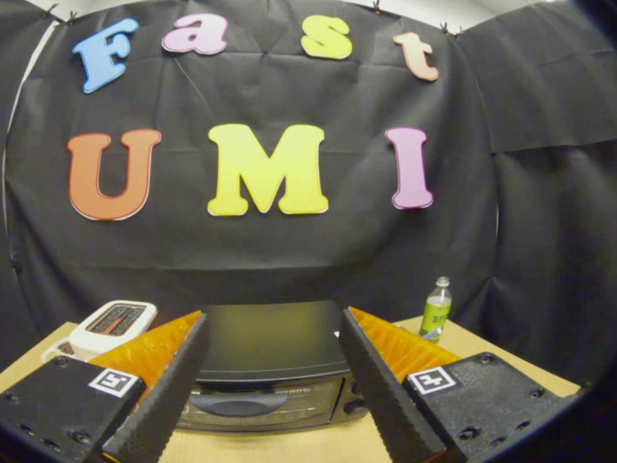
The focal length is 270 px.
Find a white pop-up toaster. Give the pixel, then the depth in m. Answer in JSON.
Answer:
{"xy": [107, 326], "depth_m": 0.357}

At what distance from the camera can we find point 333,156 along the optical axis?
31.30 inches

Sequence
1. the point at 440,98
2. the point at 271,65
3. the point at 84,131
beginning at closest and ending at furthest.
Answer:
the point at 84,131, the point at 271,65, the point at 440,98

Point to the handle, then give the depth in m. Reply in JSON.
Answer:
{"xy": [239, 403], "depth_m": 0.235}

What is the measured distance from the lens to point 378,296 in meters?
0.839

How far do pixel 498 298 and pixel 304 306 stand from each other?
3.046ft

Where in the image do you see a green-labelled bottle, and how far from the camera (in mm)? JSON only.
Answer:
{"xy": [436, 311], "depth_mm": 535}

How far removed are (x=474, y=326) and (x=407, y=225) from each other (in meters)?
0.682

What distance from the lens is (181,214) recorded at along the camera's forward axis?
690mm

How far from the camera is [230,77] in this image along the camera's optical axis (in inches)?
28.47

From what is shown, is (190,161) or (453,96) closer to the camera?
(190,161)

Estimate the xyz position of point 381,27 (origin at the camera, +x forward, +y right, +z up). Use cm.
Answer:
(83.2, 36.7, 100.9)

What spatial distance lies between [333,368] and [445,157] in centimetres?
90.7

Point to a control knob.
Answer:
[353, 406]

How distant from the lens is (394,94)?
0.836m

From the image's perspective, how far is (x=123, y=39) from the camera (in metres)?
0.582

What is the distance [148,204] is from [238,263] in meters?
0.320

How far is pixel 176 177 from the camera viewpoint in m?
0.686

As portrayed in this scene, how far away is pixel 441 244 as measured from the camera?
2.909 feet

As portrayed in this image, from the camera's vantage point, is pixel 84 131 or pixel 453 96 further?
pixel 453 96

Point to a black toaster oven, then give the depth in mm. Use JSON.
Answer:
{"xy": [268, 351], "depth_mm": 324}

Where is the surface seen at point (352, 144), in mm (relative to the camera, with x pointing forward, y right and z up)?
(808, 144, 310)
